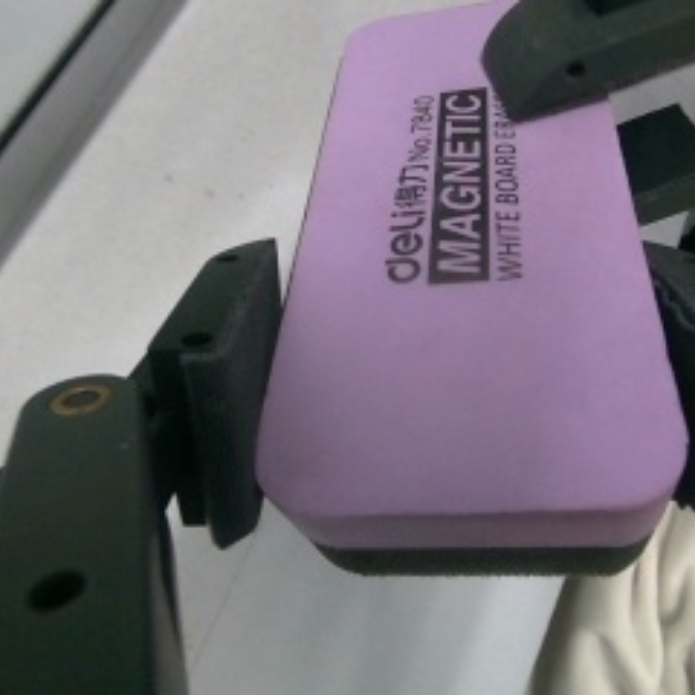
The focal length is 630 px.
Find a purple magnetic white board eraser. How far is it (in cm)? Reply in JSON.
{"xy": [473, 421], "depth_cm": 7.6}
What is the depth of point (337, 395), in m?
0.08
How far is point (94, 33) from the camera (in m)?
0.17
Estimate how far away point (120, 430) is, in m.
0.07
